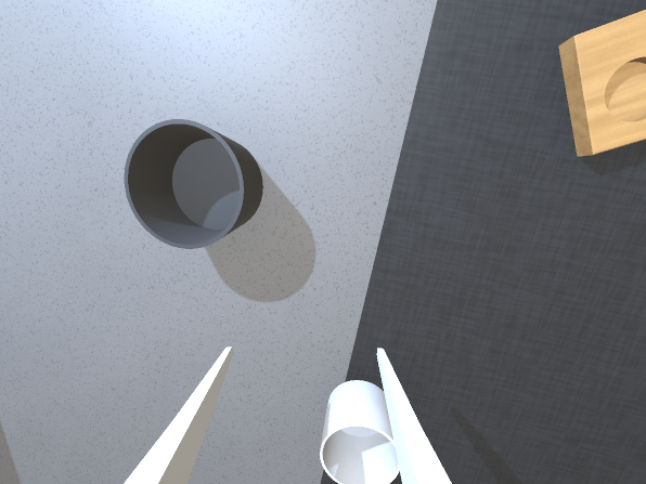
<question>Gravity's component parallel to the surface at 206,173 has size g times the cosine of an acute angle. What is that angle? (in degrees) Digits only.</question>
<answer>90</answer>
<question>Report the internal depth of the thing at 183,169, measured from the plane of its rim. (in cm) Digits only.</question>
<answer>4</answer>
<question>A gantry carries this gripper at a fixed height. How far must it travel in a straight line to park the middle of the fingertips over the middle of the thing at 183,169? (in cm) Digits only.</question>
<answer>10</answer>
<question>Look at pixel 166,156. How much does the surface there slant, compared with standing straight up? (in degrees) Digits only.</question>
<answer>4</answer>
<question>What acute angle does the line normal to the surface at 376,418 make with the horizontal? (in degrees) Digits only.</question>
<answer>1</answer>
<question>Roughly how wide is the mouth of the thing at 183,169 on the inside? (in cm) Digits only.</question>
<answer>6</answer>
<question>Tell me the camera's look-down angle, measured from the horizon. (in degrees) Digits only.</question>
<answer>78</answer>
